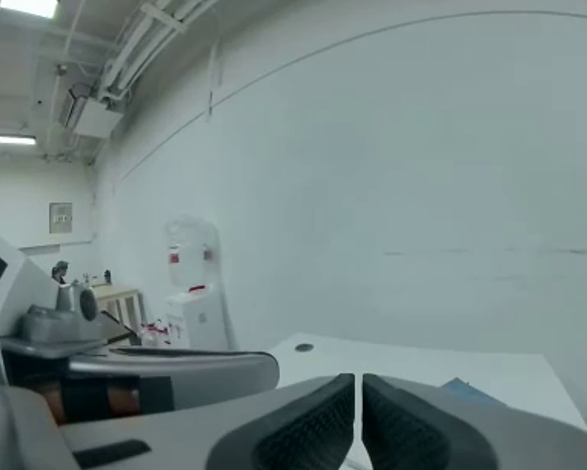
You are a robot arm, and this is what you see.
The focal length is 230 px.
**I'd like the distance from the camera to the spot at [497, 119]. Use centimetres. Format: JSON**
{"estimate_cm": 61.3}

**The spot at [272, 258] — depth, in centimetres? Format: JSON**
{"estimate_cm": 130.6}

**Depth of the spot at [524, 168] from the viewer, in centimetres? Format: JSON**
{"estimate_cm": 55.7}

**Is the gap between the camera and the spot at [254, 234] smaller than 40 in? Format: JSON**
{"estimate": false}

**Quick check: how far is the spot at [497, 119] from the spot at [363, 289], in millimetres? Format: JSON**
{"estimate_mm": 896}

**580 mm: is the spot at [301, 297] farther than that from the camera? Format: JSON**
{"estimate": true}

